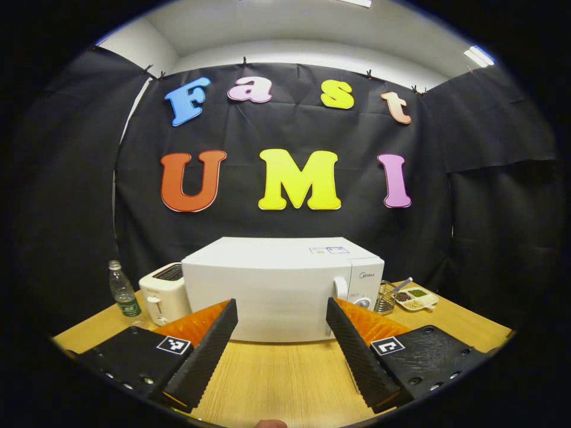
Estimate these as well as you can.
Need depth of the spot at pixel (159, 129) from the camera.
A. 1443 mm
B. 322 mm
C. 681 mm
C.
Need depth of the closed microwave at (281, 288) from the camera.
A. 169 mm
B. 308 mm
B.
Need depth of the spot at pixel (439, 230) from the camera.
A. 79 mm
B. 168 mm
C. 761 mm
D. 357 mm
C.
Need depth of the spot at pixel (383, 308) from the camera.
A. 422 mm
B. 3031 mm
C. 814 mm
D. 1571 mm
A.
